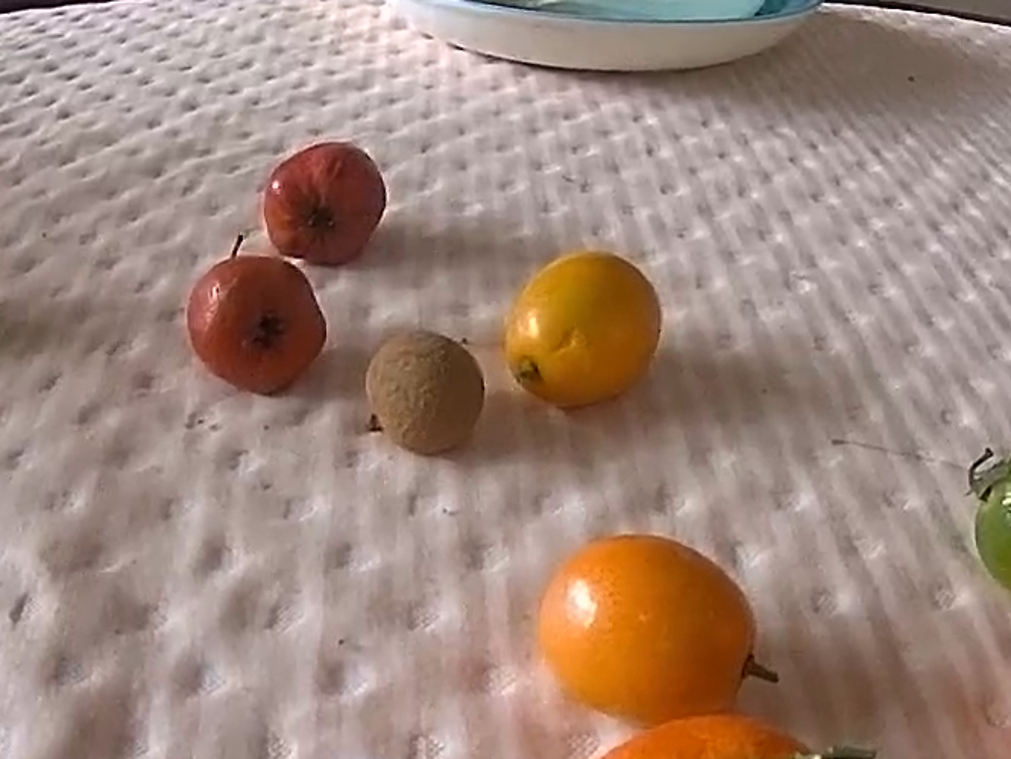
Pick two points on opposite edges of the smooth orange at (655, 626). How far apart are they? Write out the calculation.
Actual size ≈ 3.4 cm
Endpoints: (544, 663), (747, 596)
Size in the image = sqrt((747 - 544)^2 + (663 - 596)^2) = 214 px
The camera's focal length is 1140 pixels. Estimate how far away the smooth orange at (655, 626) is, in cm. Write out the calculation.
Depth = focal length * actual size / size in the image = 1140 * 3.4 / 214 = 18.1 cm
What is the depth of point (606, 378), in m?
0.243
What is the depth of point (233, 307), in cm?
23.2
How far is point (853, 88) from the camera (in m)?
0.449
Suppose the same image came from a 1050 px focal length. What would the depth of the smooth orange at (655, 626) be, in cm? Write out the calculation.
Depth = focal length * actual size / size in the image = 1050 * 3.4 / 214 = 16.7 cm
